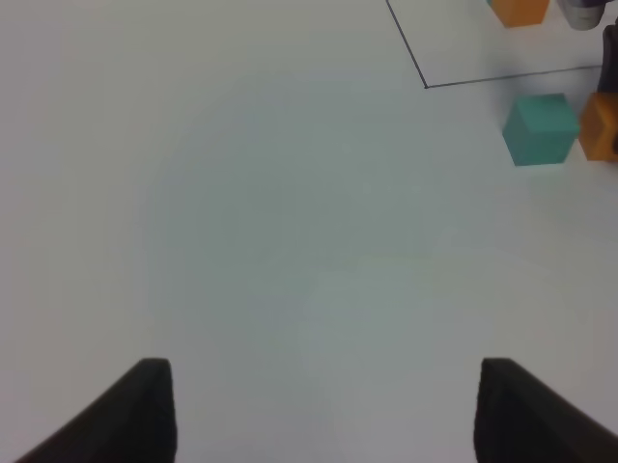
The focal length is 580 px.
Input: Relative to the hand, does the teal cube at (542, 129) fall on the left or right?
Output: Right
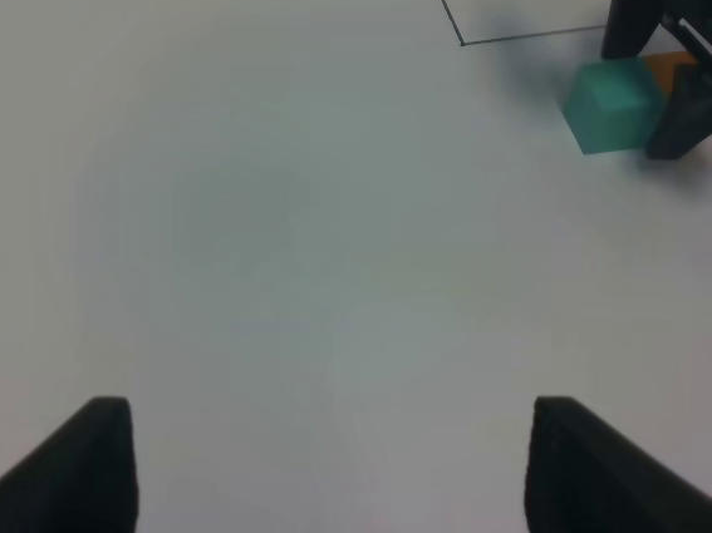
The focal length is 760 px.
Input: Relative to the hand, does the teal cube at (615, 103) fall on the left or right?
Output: Right
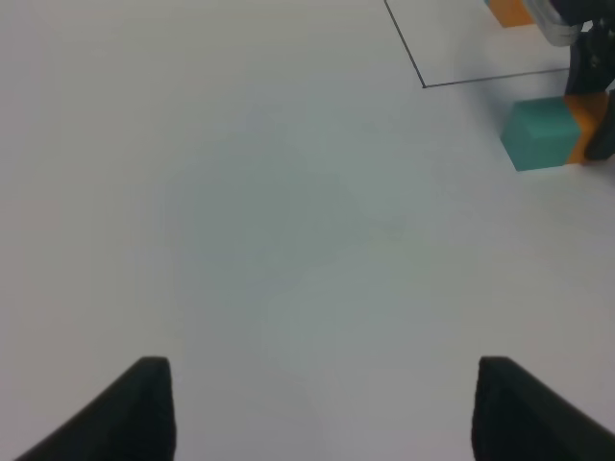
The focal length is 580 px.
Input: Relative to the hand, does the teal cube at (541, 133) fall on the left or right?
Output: Right
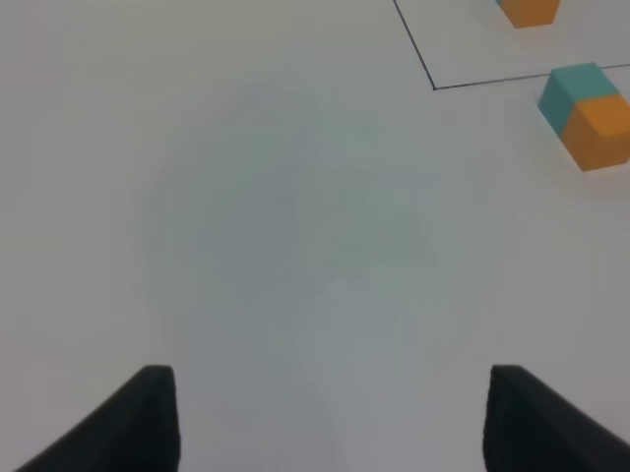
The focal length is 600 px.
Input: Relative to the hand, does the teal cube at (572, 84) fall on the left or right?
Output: Right
